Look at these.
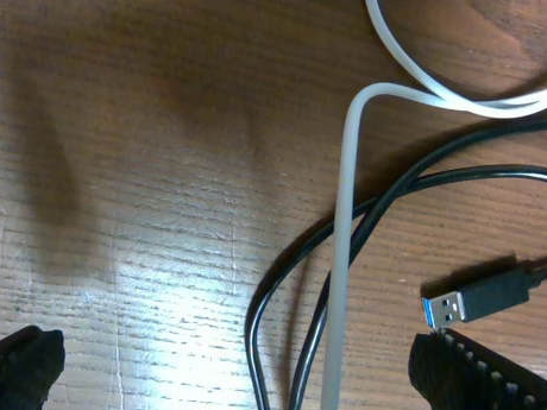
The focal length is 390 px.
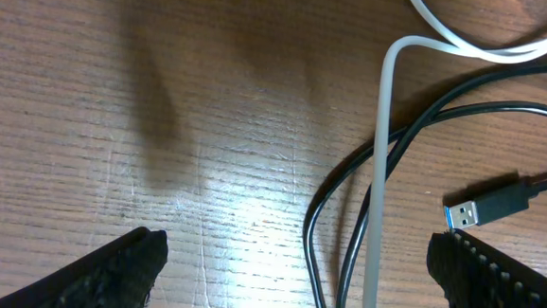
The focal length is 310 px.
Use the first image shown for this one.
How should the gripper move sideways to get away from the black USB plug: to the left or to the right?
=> left
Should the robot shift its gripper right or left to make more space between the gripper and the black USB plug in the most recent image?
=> left
